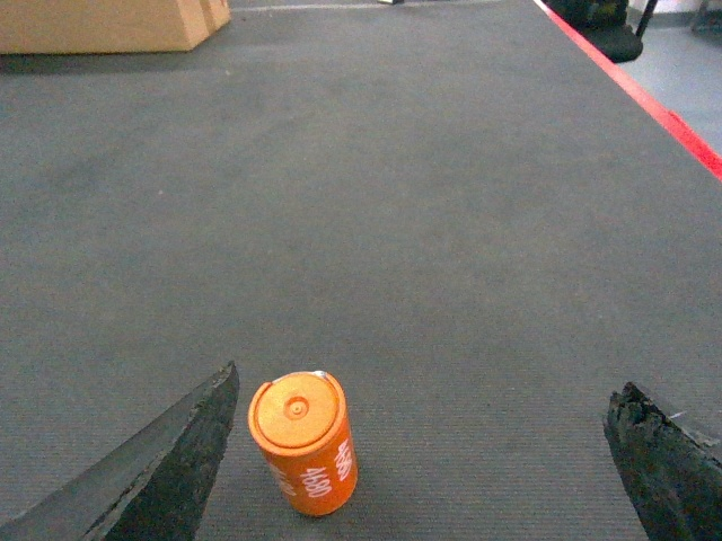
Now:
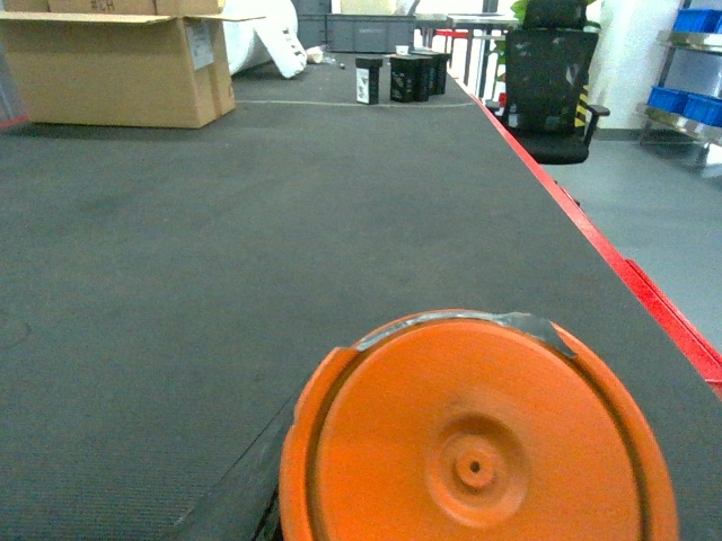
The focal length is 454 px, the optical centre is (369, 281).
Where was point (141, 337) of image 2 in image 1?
[144, 403]
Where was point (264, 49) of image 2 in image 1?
out of view
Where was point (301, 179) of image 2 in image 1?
[328, 118]
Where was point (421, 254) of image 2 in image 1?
[511, 232]
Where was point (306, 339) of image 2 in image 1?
[381, 398]
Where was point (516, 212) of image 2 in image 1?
[620, 155]
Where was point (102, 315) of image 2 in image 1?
[86, 362]
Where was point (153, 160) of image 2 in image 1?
[138, 100]
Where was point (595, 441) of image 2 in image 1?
out of view
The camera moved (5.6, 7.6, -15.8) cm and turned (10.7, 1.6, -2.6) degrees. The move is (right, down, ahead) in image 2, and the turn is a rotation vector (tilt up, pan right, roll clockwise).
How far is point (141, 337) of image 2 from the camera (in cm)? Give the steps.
Same point in image 1: (144, 403)
Lens distortion: small
With the camera's turn undone = (144, 403) rotated by (-10.7, -1.6, 2.6) degrees = (104, 491)
Shift in y = 491 - 337 = 154 px
Pixels from centre = 491 - 281 = 210 px
Depth = (focal length × move down - pixels from centre × move ahead) / shift = (454 × 7.6 - 210 × (-15.8)) / 154 = (3450.4 - (-3318)) / 154 = 6768.4 / 154 = 44.0 cm
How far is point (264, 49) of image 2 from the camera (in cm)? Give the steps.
Same point in image 1: out of view, so can't triangulate
Depth ≈ 193.7 cm
